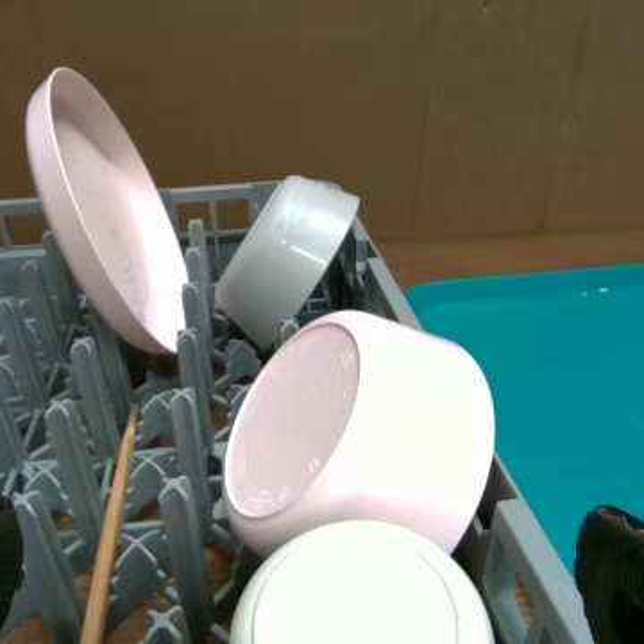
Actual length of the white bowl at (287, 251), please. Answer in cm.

Roughly 10.0cm.

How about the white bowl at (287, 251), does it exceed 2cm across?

Yep.

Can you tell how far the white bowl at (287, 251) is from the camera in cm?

Roughly 32.9cm.

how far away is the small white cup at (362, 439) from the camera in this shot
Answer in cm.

Roughly 18.5cm.

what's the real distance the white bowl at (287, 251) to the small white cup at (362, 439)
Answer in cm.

Roughly 16.5cm.

